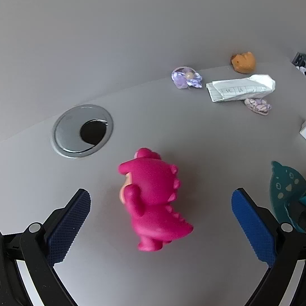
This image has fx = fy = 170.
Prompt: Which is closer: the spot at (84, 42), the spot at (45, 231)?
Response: spot at (45, 231)

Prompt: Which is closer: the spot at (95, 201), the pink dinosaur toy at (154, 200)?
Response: pink dinosaur toy at (154, 200)

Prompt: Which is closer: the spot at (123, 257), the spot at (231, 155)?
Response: spot at (123, 257)

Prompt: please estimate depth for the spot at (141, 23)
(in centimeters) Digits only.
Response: 11.9

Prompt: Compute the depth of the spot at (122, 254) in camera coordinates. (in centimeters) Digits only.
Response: 10.2

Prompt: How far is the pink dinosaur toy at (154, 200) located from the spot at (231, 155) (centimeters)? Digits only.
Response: 9.2

